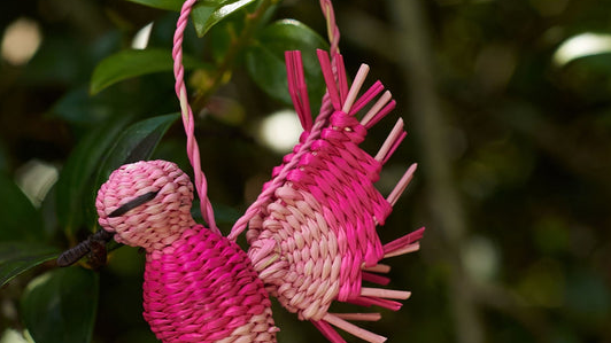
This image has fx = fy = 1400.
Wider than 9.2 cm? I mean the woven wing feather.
nope

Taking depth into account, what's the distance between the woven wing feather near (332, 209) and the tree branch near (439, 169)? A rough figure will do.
Estimated: 30 cm.

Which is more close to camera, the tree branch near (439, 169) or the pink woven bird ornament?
The pink woven bird ornament.

